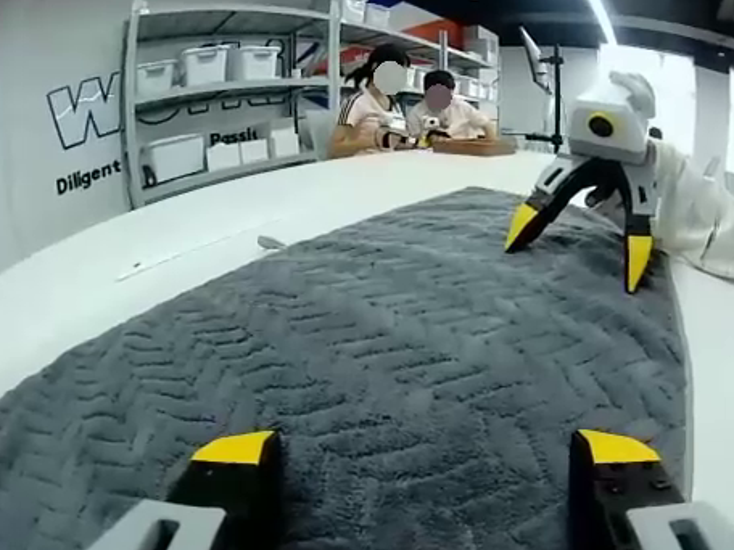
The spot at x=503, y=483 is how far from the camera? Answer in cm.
9.3
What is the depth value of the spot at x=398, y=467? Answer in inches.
4.2
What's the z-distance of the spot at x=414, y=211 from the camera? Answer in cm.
42.1
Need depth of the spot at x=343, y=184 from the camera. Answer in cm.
65.0
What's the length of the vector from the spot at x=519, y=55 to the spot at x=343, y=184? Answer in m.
5.721
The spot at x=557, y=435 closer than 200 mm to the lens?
Yes
